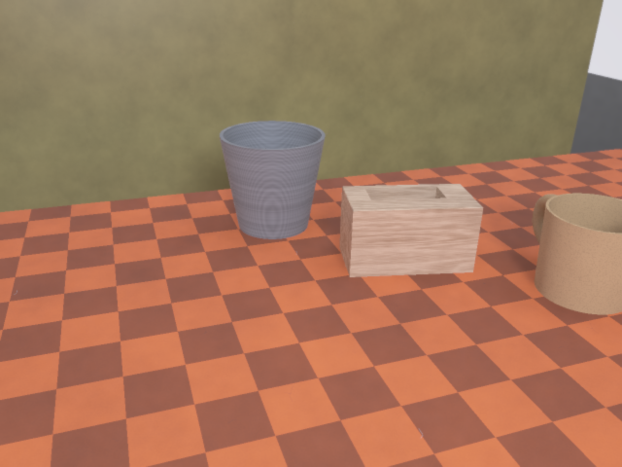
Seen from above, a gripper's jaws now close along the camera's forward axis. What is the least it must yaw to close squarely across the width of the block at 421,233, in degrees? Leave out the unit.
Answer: 6
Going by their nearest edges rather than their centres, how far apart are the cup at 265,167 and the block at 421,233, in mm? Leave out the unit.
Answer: 33
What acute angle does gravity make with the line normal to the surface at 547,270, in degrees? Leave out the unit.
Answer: 87
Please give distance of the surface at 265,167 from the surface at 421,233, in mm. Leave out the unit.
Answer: 132
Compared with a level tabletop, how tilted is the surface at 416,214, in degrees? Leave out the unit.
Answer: 88
